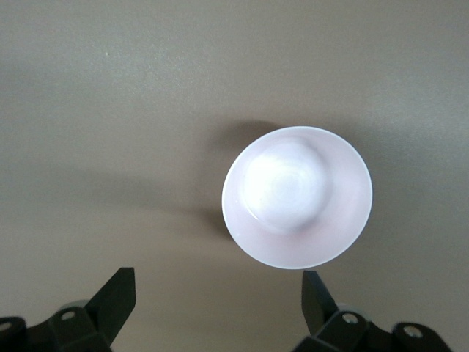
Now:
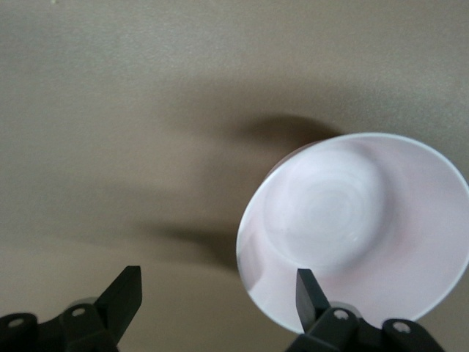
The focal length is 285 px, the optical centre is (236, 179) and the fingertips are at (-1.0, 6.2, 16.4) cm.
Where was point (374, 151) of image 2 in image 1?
[312, 142]
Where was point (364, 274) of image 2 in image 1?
[315, 232]
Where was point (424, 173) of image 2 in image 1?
[344, 156]
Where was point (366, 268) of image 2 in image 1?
[316, 227]
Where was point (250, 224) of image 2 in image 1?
[234, 199]
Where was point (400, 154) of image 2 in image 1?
[328, 143]
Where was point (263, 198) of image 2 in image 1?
[241, 180]
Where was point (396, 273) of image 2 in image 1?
[334, 228]
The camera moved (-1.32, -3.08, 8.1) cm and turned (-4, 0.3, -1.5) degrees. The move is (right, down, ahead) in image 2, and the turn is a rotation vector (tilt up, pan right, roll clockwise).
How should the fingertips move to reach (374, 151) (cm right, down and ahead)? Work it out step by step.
Match in image 1: (312, 142)
Lens distortion: small
Without the rotation = (312, 142) rotated by (4, -0.3, 1.5) degrees = (312, 124)
Disparity in x = 312 − 374 = -62 px
Pixels from centre = 312 − 236 = 76 px
Depth = (focal length × move right − pixels from centre × move ahead) / disparity = (285 × (-1.32) − 76 × 8.1) / (-62) = (-376.2 − 615.6) / (-62) = -991.8 / (-62) = 16.0 cm
Right of the camera = (x − centre x) × depth / focal length = (374 − 236) × 16.0 / 285 = 7.7 cm
Down from the camera = (y − centre y) × depth / focal length = (151 − 179) × 16.0 / 285 = -1.6 cm
From the fingertips = (right, down, depth) − fingertips = (7.7, -1.6, 16.0) − (-1.0, 6.2, 16.4) = (8.7, -7.8, -0.4) cm
Would closing now pinch that exact spot? no
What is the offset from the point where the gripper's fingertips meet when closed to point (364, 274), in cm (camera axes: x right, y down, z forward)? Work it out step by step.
Match in image 1: (315, 232)
Lens distortion: small
Without the rotation = (315, 232) rotated by (4, -0.3, 1.5) degrees = (311, 214)
Disparity in y = 214 − 274 = -60 px
Pixels from centre = 214 − 179 = 35 px
Depth = (focal length × move down − pixels from centre × move ahead) / disparity = (285 × (-3.08) − 35 × 8.1) / (-60) = (-877.8 − 283.5) / (-60) = -1161.3 / (-60) = 19.4 cm
Right of the camera = (x − centre x) × depth / focal length = (364 − 236) × 19.4 / 285 = 8.7 cm
Down from the camera = (y − centre y) × depth / focal length = (274 − 179) × 19.4 / 285 = 6.5 cm
From the fingertips = (right, down, depth) − fingertips = (8.7, 6.5, 19.4) − (-1.0, 6.2, 16.4) = (9.7, 0.3, 3.0) cm
Would closing now pinch that exact spot? no
